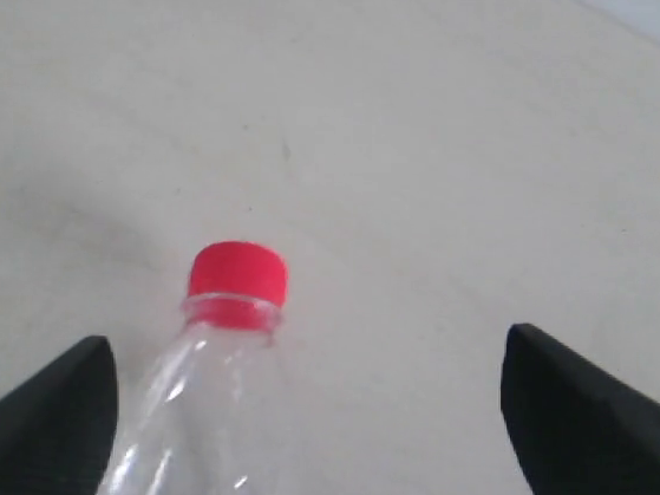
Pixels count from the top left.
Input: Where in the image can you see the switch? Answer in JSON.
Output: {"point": null}
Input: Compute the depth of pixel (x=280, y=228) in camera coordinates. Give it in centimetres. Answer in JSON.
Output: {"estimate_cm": 24.8}
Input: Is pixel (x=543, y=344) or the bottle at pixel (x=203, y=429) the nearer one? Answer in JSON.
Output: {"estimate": "pixel (x=543, y=344)"}
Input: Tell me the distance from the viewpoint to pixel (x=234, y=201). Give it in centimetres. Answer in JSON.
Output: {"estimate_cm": 24.7}
